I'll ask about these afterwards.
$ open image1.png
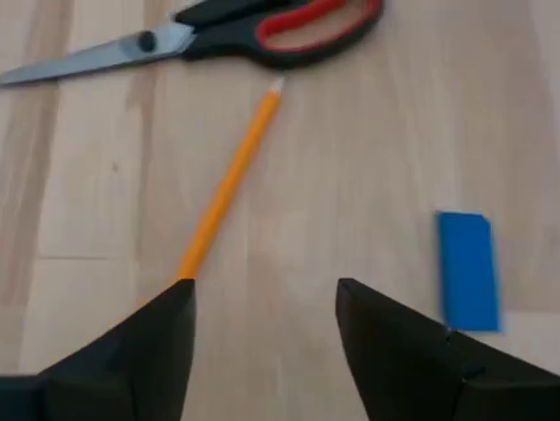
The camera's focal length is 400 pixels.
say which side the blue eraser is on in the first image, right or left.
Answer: right
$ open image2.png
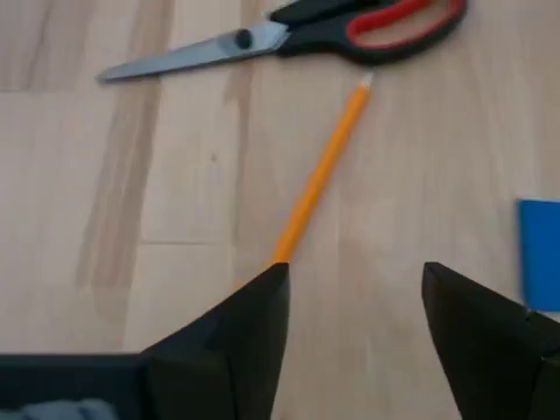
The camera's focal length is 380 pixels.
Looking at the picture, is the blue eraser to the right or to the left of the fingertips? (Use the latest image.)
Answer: right
